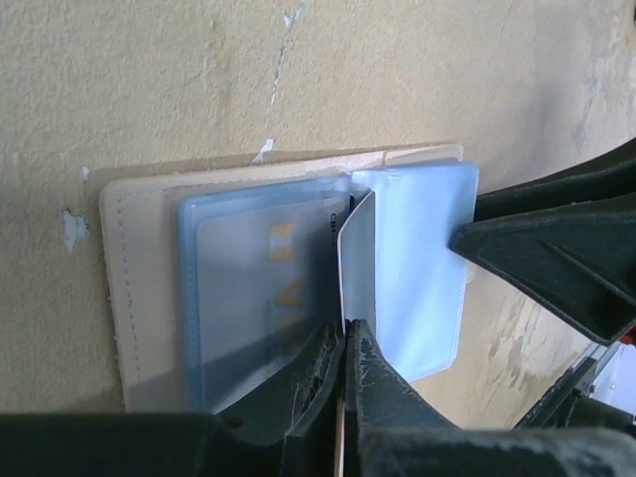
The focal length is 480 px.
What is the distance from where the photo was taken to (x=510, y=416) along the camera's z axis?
1.220ft

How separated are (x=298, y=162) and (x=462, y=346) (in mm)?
174

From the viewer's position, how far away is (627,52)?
1.224 ft

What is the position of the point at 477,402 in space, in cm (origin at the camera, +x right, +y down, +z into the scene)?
(10.9, 11.2, 31.3)

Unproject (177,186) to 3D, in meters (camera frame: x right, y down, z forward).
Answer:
(-0.035, -0.013, 0.124)

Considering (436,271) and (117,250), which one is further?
(436,271)

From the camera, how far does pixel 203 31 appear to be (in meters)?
0.120

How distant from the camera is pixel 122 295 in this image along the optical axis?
121 mm

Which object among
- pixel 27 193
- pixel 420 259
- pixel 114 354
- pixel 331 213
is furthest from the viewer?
pixel 420 259

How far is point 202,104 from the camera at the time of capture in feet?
0.408

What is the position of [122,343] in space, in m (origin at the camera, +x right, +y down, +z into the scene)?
(-0.048, 0.026, 0.124)

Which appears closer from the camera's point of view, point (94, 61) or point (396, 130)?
point (94, 61)

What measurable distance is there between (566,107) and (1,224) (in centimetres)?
31.6

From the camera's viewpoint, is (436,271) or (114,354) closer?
(114,354)

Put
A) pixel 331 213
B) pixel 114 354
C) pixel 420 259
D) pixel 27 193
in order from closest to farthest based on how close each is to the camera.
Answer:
pixel 27 193 < pixel 114 354 < pixel 331 213 < pixel 420 259

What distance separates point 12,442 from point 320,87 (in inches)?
5.23

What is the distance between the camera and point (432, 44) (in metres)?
0.184

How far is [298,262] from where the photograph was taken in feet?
0.521

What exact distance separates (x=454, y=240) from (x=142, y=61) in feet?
0.444

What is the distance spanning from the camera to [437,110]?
19.7 cm

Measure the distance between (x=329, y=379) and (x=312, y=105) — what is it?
88 millimetres

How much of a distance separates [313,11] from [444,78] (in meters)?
0.076

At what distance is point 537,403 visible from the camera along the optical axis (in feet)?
1.395
